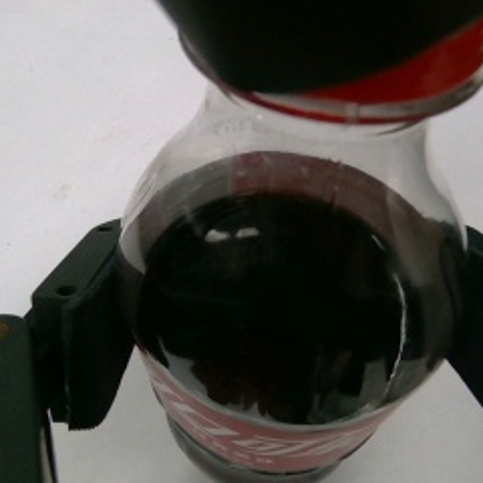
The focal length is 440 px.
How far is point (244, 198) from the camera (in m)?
0.069
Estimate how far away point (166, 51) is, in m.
0.328
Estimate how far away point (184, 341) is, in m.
0.073
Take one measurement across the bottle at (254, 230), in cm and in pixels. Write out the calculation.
True size ≈ 6.5 cm
Edge pixels: (125, 213), (462, 259)
Apparent size = √((462 − 125)² + (259 − 213)²) = 340 px
